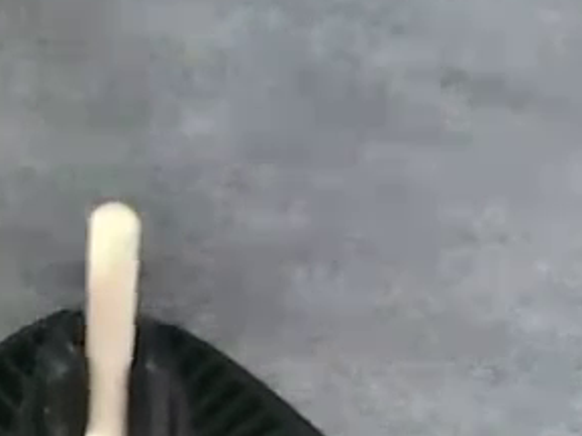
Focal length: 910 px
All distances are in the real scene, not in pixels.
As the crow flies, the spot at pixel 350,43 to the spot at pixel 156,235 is three centimetres.
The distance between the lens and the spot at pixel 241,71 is eleven centimetres.
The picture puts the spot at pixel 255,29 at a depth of eleven centimetres.
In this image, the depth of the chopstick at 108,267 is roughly twelve centimetres.
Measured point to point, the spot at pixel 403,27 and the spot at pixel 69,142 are four centimetres apart.
